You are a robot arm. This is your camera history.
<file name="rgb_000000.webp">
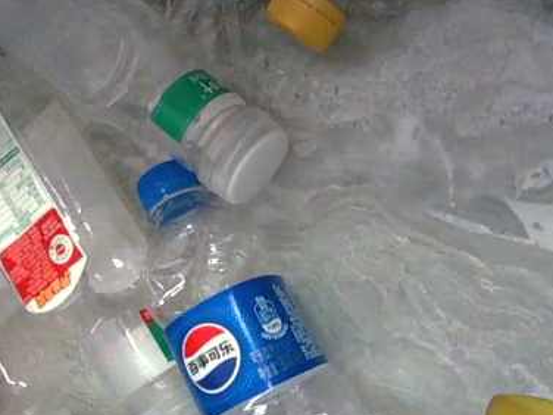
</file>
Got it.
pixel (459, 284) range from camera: 24.7 cm
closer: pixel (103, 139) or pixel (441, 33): Pixel (441, 33)
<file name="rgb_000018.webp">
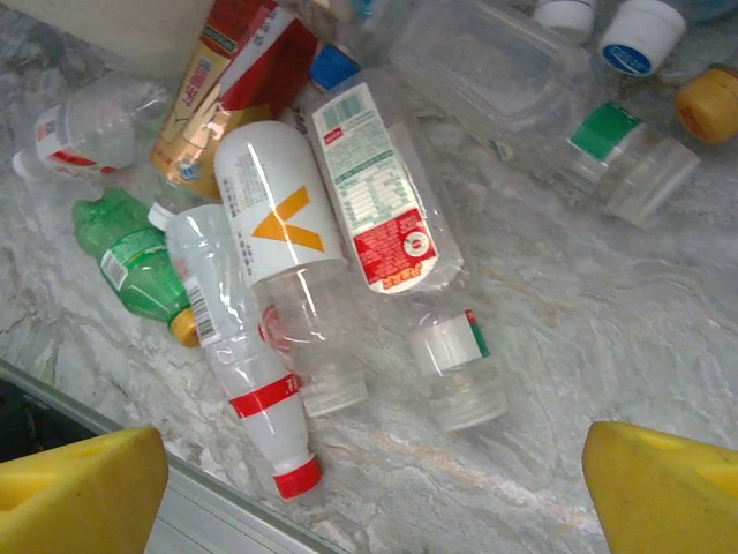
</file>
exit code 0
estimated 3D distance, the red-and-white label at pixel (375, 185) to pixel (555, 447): 17.7 cm
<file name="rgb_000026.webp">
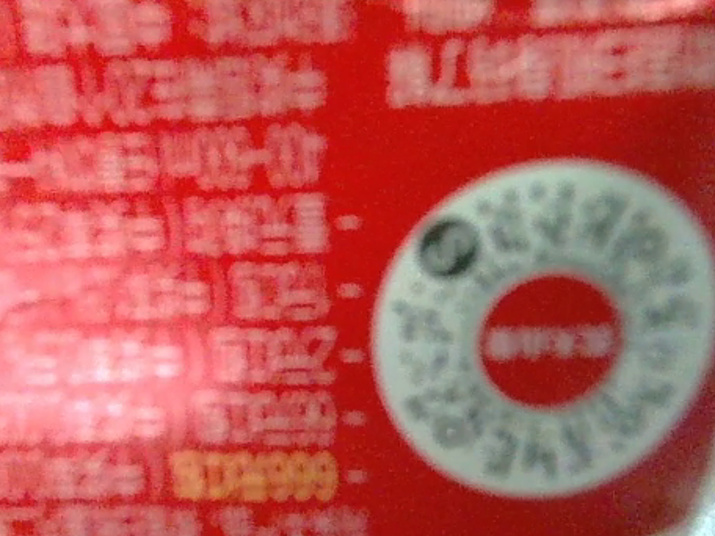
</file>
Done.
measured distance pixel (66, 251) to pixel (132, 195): 0.7 cm
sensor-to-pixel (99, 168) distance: 4.9 cm
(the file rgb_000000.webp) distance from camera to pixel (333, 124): 26.6 cm
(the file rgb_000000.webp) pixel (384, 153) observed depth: 25.8 cm
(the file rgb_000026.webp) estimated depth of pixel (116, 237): 4.9 cm
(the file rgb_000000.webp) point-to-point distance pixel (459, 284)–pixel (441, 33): 10.6 cm
